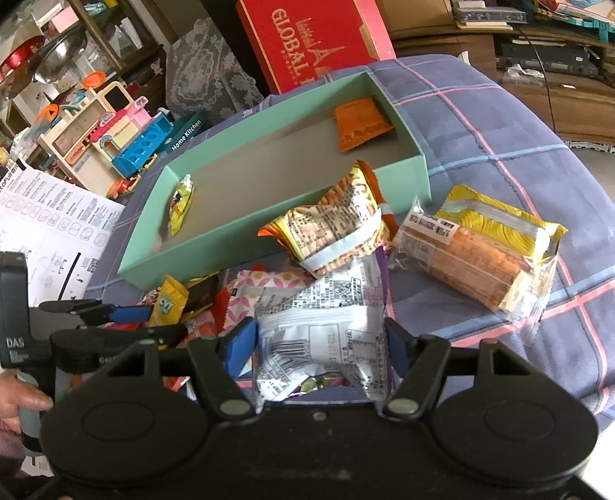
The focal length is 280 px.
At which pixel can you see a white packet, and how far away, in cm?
(323, 331), 12.8 cm

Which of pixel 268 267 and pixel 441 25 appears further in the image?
pixel 441 25

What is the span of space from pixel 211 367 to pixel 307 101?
1.342ft

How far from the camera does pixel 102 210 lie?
63.7cm

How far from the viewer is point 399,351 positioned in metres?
0.103

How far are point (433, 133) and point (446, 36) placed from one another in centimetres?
51.6

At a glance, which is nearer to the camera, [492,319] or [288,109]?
[492,319]

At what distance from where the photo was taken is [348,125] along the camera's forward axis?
33.6 cm

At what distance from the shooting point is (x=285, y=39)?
57.1 centimetres

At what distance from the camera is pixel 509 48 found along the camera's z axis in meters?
0.536

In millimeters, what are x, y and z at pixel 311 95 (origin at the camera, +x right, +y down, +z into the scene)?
(-11, -235, 380)

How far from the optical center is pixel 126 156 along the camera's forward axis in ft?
2.622

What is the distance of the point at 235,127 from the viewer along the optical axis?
412mm

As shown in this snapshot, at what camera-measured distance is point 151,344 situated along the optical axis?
77 mm

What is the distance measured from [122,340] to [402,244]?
23.0 cm

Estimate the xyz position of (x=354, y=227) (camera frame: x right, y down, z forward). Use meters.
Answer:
(0.026, -0.018, 0.203)

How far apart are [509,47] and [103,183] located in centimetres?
147.8

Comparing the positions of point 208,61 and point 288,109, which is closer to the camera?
point 288,109
